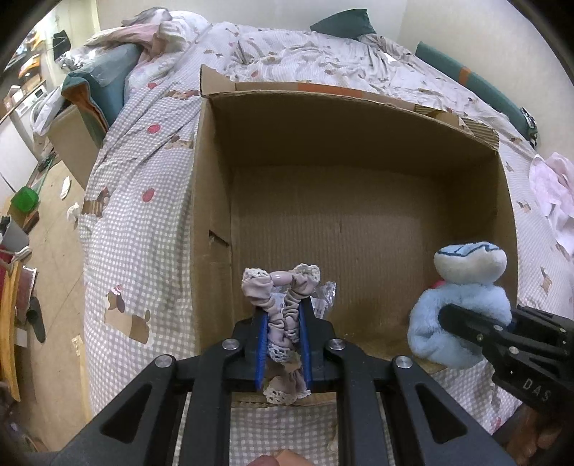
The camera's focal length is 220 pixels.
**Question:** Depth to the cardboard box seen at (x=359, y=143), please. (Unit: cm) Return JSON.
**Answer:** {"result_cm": 17.4}

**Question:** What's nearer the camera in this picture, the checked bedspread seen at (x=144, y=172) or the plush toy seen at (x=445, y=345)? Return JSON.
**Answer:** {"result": "plush toy"}

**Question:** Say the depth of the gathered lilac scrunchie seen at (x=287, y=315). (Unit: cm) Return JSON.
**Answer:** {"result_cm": 10.5}

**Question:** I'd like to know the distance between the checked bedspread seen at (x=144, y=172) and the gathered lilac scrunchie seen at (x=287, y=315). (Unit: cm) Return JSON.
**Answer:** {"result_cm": 31.4}

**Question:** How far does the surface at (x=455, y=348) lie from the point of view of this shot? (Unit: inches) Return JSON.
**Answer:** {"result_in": 3.8}

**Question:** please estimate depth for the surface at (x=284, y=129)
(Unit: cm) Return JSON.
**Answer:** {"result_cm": 15.3}

